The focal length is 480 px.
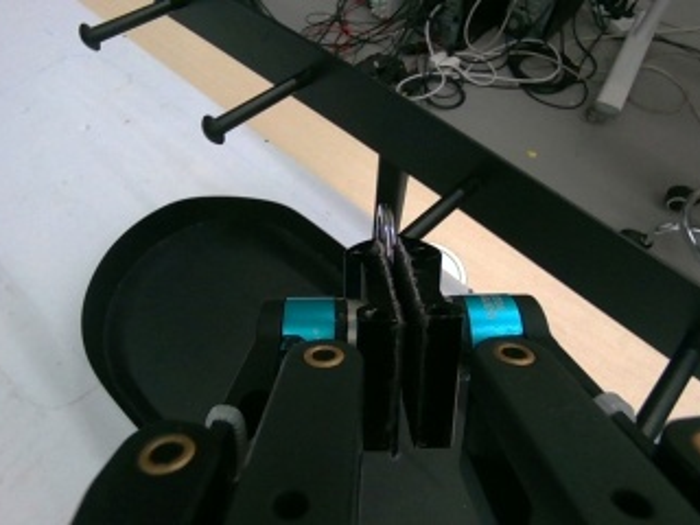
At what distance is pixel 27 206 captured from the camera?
34.2 centimetres

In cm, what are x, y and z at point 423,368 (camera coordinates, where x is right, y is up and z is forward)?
(1.2, -1.8, 8.1)

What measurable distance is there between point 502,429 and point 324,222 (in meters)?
0.296

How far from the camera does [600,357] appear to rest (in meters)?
0.318

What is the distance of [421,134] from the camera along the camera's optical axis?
14.2cm

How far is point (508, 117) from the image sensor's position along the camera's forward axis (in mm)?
1410

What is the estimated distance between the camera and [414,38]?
4.934 ft

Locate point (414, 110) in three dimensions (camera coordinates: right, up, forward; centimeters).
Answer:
(1.9, 4.4, 13.8)

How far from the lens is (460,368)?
0.268ft

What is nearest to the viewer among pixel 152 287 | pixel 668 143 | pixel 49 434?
pixel 49 434

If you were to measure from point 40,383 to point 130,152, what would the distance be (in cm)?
18.7

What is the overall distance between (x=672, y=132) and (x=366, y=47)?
950 millimetres

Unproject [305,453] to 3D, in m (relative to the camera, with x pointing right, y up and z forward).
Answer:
(-0.005, -0.021, 0.051)

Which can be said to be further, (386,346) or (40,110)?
(40,110)

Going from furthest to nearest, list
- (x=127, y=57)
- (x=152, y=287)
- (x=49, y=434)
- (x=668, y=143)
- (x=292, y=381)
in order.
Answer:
(x=668, y=143)
(x=127, y=57)
(x=152, y=287)
(x=49, y=434)
(x=292, y=381)

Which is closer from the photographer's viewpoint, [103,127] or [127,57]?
[103,127]

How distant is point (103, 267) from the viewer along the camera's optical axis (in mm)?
290

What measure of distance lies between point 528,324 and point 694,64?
198.2cm

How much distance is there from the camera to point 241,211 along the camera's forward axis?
325 millimetres

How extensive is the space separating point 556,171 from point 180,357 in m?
1.263

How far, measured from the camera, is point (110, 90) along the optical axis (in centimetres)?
40.7

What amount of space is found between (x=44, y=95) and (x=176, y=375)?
289 mm

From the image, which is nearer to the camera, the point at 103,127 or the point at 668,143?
the point at 103,127
